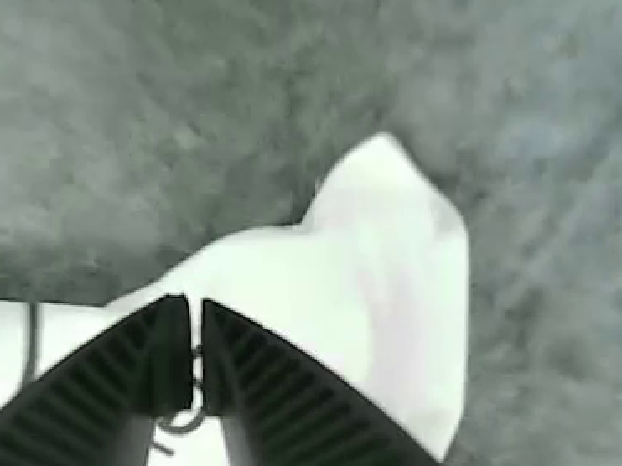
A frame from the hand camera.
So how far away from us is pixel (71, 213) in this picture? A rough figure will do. Around 0.18 metres
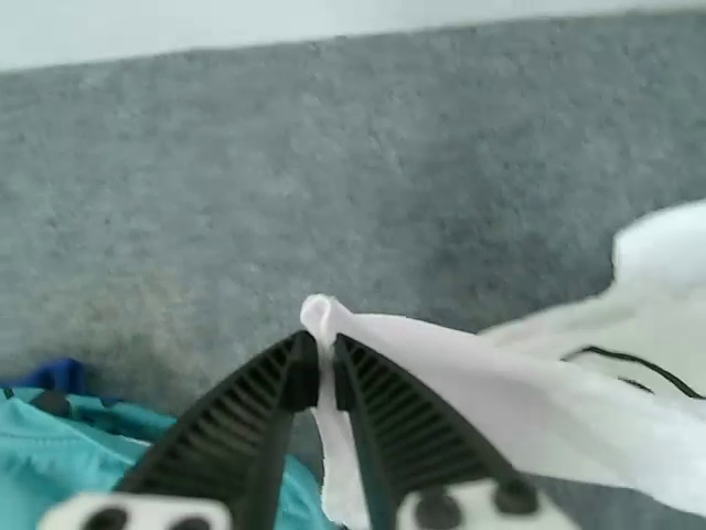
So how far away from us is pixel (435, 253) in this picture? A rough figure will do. Around 0.32 metres
